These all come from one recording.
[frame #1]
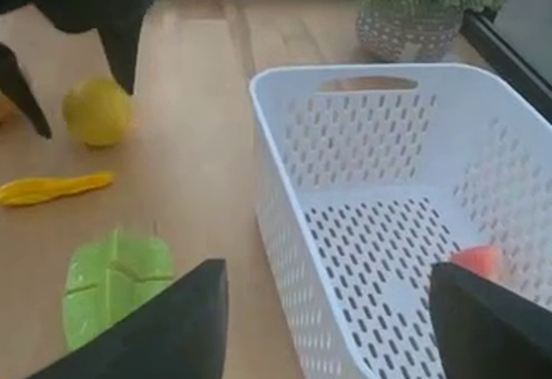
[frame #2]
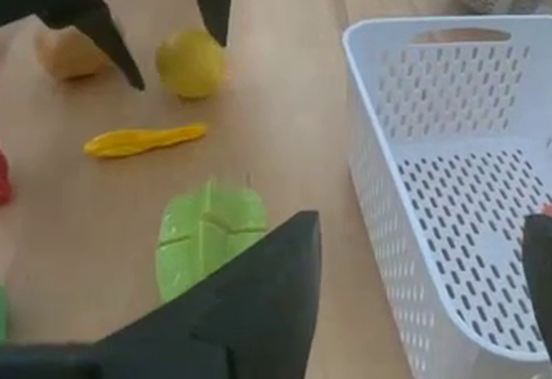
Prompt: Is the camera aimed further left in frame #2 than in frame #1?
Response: yes

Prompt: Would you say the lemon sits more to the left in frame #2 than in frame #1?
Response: no

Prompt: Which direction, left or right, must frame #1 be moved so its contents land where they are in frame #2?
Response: right

